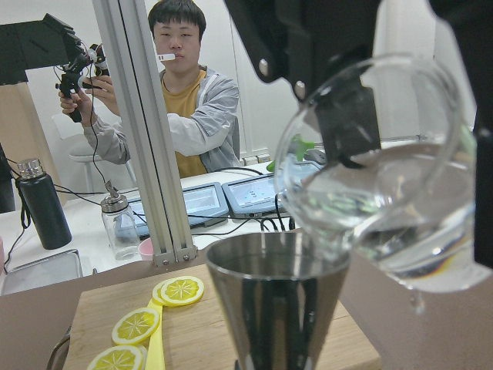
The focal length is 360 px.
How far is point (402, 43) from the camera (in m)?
2.107
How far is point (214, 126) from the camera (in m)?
1.257
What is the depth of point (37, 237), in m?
0.973
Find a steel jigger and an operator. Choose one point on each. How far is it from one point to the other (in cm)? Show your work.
Steel jigger: pixel (273, 301), depth ≈ 10.1 cm
Operator: pixel (186, 101), depth ≈ 135.0 cm
Offset in the image plane ≈ 42.7 cm
Depth offset = 135.0 - 10.1 = 124.9 cm
Distance = √(offset in the image plane² + depth offset²) = √(42.7² + 124.9²) = 132.0 cm
